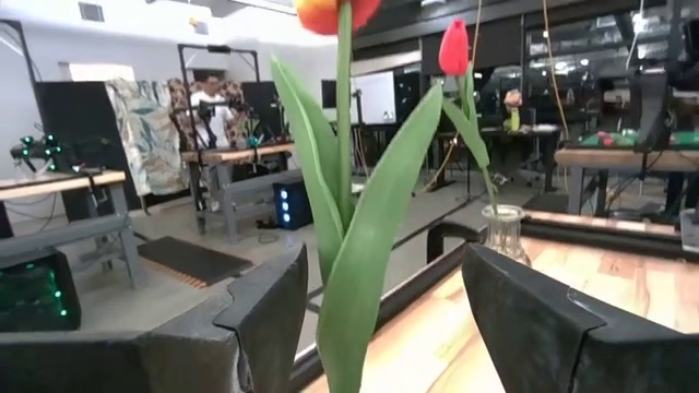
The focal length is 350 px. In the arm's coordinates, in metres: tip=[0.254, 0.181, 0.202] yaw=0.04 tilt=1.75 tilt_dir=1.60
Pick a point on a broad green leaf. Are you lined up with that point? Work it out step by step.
Broad green leaf: pixel (353, 290)
Going straight down, the gripper lands at: (385, 261)
Gap right in the image: about -0.011 m
Gap up in the image: about -0.007 m
Image right, in the arm's axes = (cos(yaw), sin(yaw)) = (cos(0.04), sin(0.04)) = (0.999, 0.040)
Image up, in the arm's axes = (-sin(yaw), cos(yaw)) = (-0.040, 0.999)
Move = gap right * image right + gap up * image up = -0.011 * (0.999, 0.040) + (-0.007) * (-0.040, 0.999) = (-0.011, -0.007) m
Goal = tip + move = (0.254, 0.181) + (-0.011, -0.007) = (0.243, 0.174) m
Distance to move = sqrt((-0.011)^2 + (-0.007)^2) = 0.013 m
Lined up (within 0.02 m)? 0.013 < 0.02, so yes
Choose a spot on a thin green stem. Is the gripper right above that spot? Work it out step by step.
Thin green stem: pixel (343, 212)
Going straight down, the gripper lands at: (385, 261)
Gap right in the image: about -0.013 m
Gap up in the image: about 0.001 m
Image right, in the arm's axes = (cos(yaw), sin(yaw)) = (cos(0.04), sin(0.04)) = (0.999, 0.040)
Image up, in the arm's axes = (-sin(yaw), cos(yaw)) = (-0.040, 0.999)
Move = gap right * image right + gap up * image up = -0.013 * (0.999, 0.040) + 0.001 * (-0.040, 0.999) = (-0.013, 0.000) m
Goal = tip + move = (0.254, 0.181) + (-0.013, 0.000) = (0.241, 0.181) m
Distance to move = sqrt((-0.013)^2 + 0.000^2) = 0.013 m
Lined up (within 0.02 m)? 0.013 < 0.02, so yes
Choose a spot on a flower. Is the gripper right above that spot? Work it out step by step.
Flower: pixel (454, 39)
Going straight down, the gripper lands at: (385, 261)
Gap right in the image: about 0.092 m
Gap up in the image: about 0.248 m
Image right, in the arm's axes = (cos(yaw), sin(yaw)) = (cos(0.04), sin(0.04)) = (0.999, 0.040)
Image up, in the arm's axes = (-sin(yaw), cos(yaw)) = (-0.040, 0.999)
Move = gap right * image right + gap up * image up = 0.092 * (0.999, 0.040) + 0.248 * (-0.040, 0.999) = (0.082, 0.251) m
Goal = tip + move = (0.254, 0.181) + (0.082, 0.251) = (0.336, 0.432) m
Distance to move = sqrt(0.082^2 + 0.251^2) = 0.264 m
Lined up (within 0.02 m)? 0.264 >= 0.02, so no
